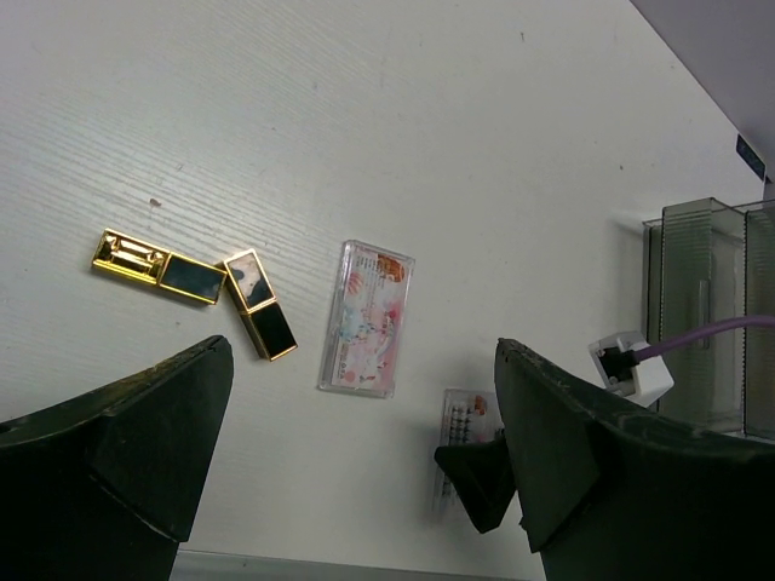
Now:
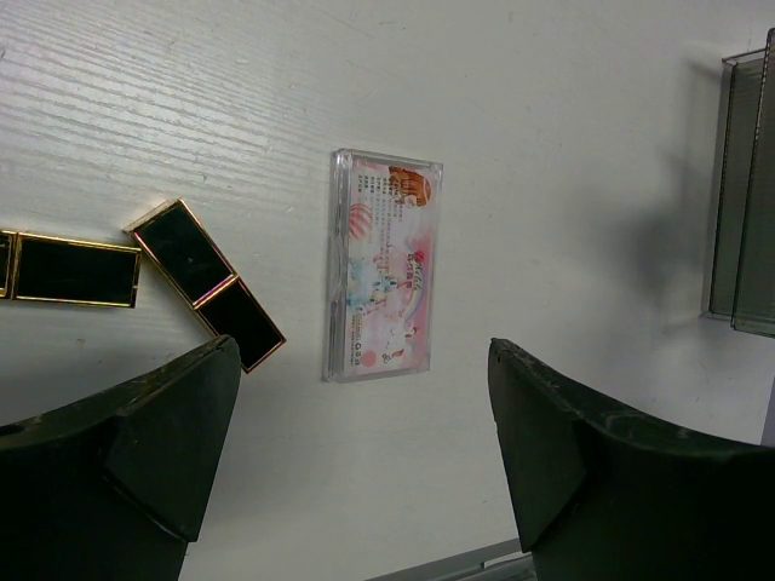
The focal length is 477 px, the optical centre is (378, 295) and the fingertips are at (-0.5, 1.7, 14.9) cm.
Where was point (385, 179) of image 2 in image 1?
[375, 261]
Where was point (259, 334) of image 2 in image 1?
[282, 337]
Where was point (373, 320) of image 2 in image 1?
[356, 350]
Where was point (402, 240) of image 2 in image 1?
[381, 301]
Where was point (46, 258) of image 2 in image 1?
[180, 268]
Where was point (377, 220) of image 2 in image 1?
[366, 286]
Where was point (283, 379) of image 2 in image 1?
[291, 380]
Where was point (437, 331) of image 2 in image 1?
[401, 371]
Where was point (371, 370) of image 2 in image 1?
[350, 385]
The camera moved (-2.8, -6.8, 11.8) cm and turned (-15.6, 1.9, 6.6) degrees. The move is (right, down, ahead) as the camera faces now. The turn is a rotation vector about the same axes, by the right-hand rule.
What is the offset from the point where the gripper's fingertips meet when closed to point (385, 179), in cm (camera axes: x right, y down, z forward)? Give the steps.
Match in image 1: (375, 261)
Lens distortion: small
With the camera's turn undone = (375, 261) rotated by (15.6, -1.9, -6.6) degrees = (347, 126)
Parallax in y = 126 - 179 = -53 px
Pixels from centre = 126 - 295 = -169 px
Depth = (focal length × move down - pixels from centre × move ahead) / parallax = (477 × (-6.8) - (-169) × 11.8) / (-53) = (-3243.6 - (-1994.2)) / (-53) = -1249.4 / (-53) = 23.6 cm
Right of the camera = (x - centre x) × depth / focal length = (385 - 378) × 23.6 / 477 = 0.3 cm
Down from the camera = (y - centre y) × depth / focal length = (179 - 295) × 23.6 / 477 = -5.7 cm
From the fingertips = (right, down, depth) - fingertips = (0.3, -5.7, 23.6) - (-0.5, 1.7, 14.9) = (0.8, -7.4, 8.7) cm
Between the fingers? no
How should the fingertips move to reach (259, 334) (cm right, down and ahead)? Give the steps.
Match in image 1: (282, 337)
Lens distortion: small
With the camera's turn undone = (282, 337) rotated by (15.6, -1.9, -6.6) degrees = (262, 218)
Parallax in y = 218 - 334 = -116 px
Pixels from centre = 218 - 295 = -77 px
Depth = (focal length × move down - pixels from centre × move ahead) / parallax = (477 × (-6.8) - (-77) × 11.8) / (-116) = (-3243.6 - (-908.6)) / (-116) = -2335 / (-116) = 20.1 cm
Right of the camera = (x - centre x) × depth / focal length = (259 - 378) × 20.1 / 477 = -5.0 cm
Down from the camera = (y - centre y) × depth / focal length = (334 - 295) × 20.1 / 477 = 1.6 cm
From the fingertips = (right, down, depth) - fingertips = (-5.0, 1.6, 20.1) - (-0.5, 1.7, 14.9) = (-4.5, -0.1, 5.2) cm
Between the fingers? no
